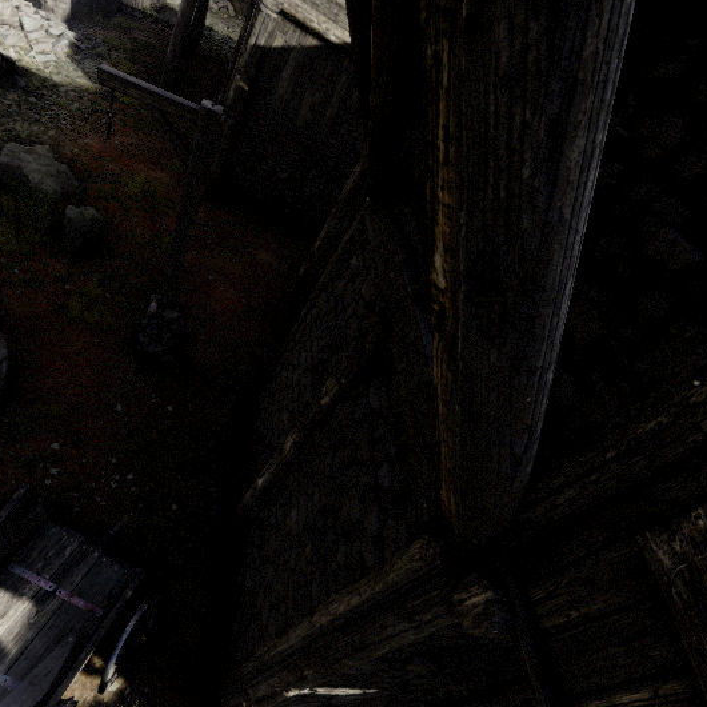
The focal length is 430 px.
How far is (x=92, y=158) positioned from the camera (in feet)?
37.4

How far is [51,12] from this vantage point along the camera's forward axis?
15.0 metres

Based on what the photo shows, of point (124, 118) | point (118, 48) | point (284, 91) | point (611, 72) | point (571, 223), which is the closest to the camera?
point (611, 72)

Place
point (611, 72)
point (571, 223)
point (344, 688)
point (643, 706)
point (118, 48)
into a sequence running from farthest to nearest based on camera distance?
point (118, 48)
point (344, 688)
point (643, 706)
point (571, 223)
point (611, 72)

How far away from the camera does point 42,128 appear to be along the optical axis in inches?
438

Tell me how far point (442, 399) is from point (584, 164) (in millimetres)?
965

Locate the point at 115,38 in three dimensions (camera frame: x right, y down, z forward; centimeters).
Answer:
(-905, -1183, 1631)

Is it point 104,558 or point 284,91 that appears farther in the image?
point 284,91

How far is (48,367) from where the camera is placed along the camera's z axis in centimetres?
730

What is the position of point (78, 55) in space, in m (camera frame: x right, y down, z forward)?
(-9.26, -9.91, 14.34)

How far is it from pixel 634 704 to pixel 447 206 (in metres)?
2.09

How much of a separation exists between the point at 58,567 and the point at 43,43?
1609 cm

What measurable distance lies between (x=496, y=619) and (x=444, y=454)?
983 mm

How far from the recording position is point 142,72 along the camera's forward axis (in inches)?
613

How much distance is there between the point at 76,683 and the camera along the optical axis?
4.86 meters

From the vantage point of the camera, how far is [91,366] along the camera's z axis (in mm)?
7714

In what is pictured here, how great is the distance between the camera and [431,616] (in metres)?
2.67

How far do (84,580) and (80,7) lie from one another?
20855 mm

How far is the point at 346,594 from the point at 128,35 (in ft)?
72.8

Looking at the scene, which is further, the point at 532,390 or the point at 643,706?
the point at 643,706

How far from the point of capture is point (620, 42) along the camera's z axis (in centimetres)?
96

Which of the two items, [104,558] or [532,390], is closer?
[532,390]

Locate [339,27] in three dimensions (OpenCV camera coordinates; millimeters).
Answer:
(-392, -8022, 11067)
